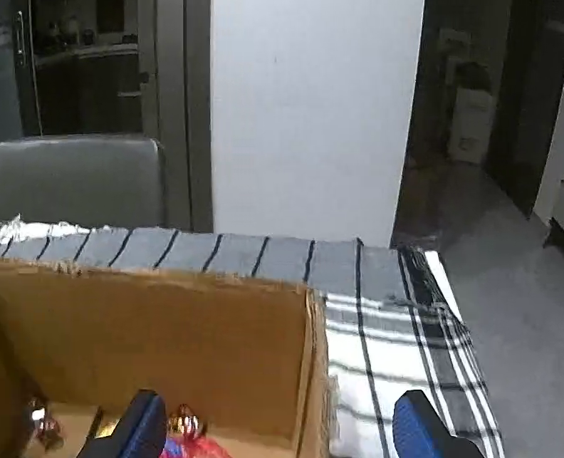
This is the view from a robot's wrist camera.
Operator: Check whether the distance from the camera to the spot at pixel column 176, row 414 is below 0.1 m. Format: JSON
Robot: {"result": false}
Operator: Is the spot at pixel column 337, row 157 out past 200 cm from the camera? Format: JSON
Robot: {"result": false}
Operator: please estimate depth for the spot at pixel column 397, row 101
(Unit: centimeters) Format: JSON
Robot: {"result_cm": 123.4}
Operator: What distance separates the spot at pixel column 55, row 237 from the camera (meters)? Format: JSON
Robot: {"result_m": 0.576}
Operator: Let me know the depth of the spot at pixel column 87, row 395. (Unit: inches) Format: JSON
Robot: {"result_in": 11.7}
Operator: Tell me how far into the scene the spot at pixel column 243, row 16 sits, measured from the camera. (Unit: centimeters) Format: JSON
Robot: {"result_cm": 115.0}
